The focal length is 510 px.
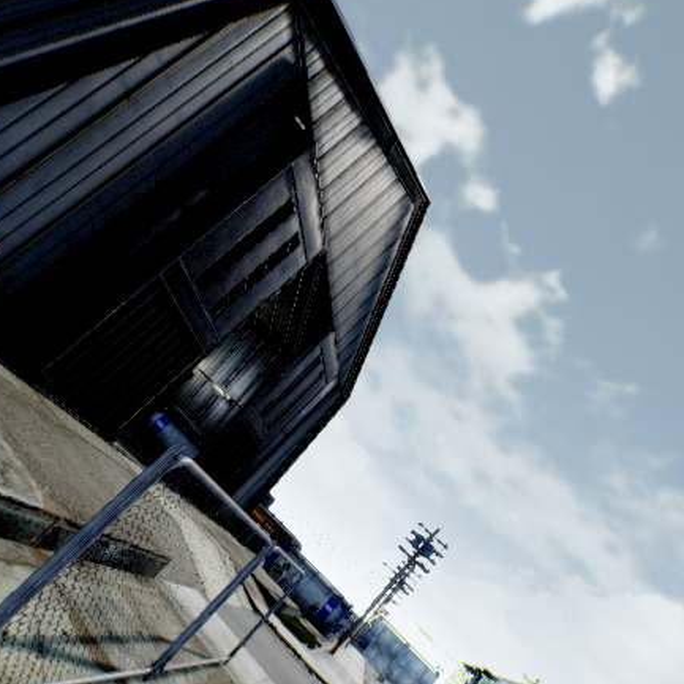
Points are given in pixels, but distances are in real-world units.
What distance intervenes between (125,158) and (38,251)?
2.80 meters

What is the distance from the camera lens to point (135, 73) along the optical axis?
401 inches

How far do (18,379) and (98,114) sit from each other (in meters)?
6.16

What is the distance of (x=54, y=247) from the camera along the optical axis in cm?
1071

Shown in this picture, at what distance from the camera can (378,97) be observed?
16.5 metres

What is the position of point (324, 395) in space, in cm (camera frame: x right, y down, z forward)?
(-117, 319, 2914)

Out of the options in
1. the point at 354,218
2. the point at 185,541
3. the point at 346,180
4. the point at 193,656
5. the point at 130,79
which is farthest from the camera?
the point at 354,218

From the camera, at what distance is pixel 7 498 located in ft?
16.3

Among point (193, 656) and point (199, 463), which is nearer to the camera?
point (193, 656)

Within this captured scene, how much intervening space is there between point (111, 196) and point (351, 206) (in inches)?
401

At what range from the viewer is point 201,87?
1162 cm

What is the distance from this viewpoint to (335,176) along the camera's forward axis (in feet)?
58.1

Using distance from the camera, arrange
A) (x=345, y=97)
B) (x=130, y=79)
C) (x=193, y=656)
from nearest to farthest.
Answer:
(x=193, y=656) < (x=130, y=79) < (x=345, y=97)

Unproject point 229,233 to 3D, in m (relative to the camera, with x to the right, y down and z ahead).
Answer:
(-3.37, -3.15, 14.80)

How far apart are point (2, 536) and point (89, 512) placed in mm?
1898

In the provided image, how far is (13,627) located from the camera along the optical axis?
406 cm

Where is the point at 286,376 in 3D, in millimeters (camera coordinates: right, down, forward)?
(-2701, 1685, 23381)

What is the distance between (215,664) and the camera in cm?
825

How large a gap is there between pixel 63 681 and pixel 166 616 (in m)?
4.81

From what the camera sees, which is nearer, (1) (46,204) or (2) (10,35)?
(2) (10,35)

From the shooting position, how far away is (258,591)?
20.9 metres

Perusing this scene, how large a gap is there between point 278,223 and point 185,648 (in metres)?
12.5

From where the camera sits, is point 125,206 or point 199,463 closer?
point 125,206
